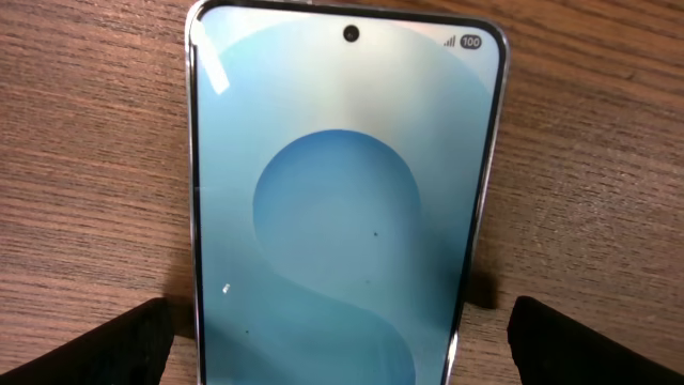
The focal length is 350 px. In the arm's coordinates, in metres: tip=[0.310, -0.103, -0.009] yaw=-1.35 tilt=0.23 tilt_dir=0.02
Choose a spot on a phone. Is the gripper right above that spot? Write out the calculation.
Phone: pixel (342, 193)
Where the gripper would land: (339, 314)
Gap right in the image ≈ 0.000 m
Gap up in the image ≈ 0.035 m
Image right, in the arm's axes = (cos(yaw), sin(yaw)) = (cos(-1.35), sin(-1.35)) = (0.219, -0.976)
Image up, in the arm's axes = (-sin(yaw), cos(yaw)) = (0.976, 0.219)
Move = gap right × image right + gap up × image up = 0.000 × (0.219, -0.976) + 0.035 × (0.976, 0.219) = (0.034, 0.008) m
Goal = tip + move = (0.310, -0.103) + (0.034, 0.008) = (0.344, -0.095) m
Distance to move = √(0.034² + 0.008²) = 0.035 m
Lined up (within 0.02 m)? 0.035 ≥ 0.02, so no
